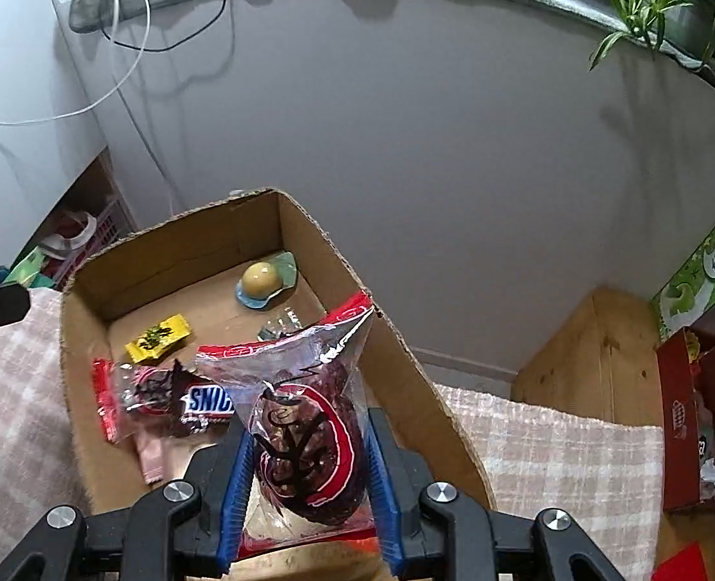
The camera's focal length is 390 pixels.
[INFO] depth to the grey wall at (430, 108): 47 cm
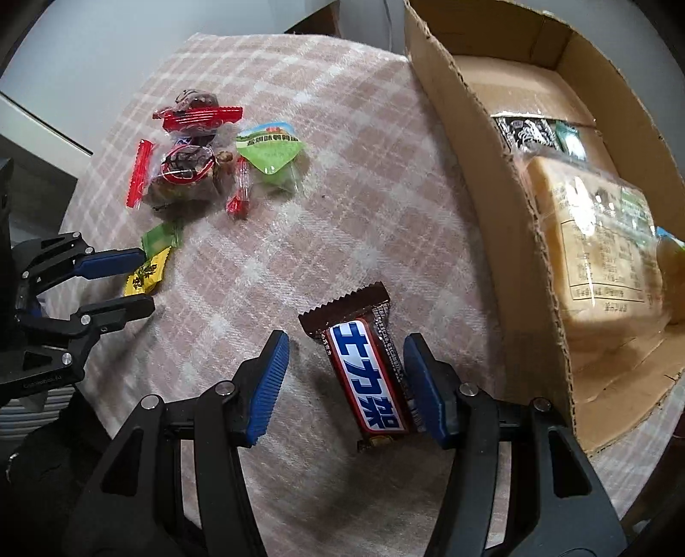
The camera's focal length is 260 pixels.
[INFO] depth to the cardboard box at (527, 206): 6 cm
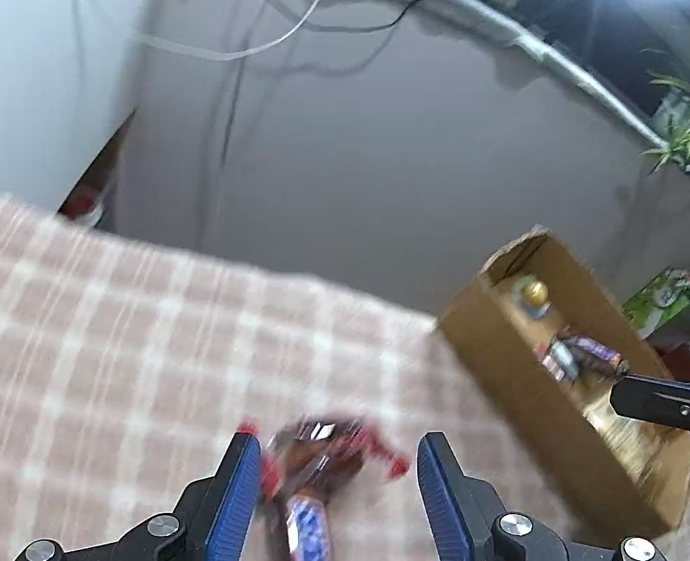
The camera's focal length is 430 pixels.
[INFO] depth to the blurred chocolate bar at (306, 550): 17 cm
